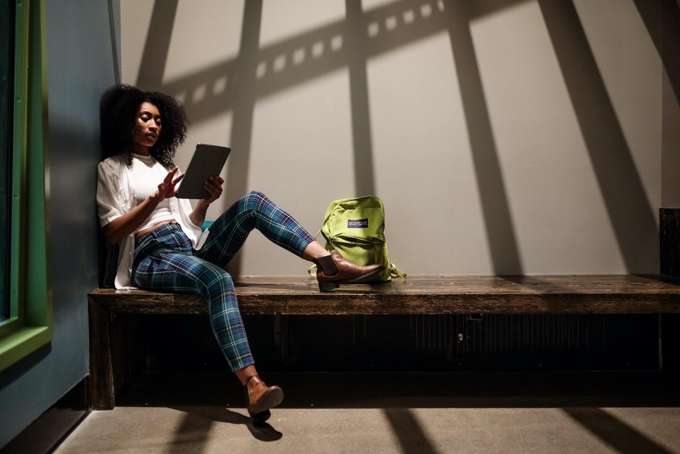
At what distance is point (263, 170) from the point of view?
3.16 metres

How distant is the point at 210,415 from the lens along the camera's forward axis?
246 cm

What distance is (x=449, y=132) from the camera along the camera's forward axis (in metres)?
3.14

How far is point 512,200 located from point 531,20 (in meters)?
1.06

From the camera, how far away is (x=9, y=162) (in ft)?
6.50

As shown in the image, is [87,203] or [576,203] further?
[576,203]

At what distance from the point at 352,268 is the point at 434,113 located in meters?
1.14

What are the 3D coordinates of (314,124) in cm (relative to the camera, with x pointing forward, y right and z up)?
(314, -15, 60)

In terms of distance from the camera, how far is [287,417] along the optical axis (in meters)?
2.45

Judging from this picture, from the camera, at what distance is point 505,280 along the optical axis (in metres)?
2.95

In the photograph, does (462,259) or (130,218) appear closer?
(130,218)

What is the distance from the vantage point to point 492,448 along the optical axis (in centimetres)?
212

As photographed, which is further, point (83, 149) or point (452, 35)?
point (452, 35)

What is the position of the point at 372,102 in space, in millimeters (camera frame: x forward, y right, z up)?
(3137, 191, 729)

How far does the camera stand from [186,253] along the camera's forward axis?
270 centimetres

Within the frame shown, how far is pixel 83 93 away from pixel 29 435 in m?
1.51

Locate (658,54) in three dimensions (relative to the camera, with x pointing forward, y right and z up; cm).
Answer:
(312, 186, 101)

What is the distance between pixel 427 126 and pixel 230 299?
156 centimetres

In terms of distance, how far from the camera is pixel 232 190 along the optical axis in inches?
124

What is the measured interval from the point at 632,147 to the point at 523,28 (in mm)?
944

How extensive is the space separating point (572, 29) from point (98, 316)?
302cm
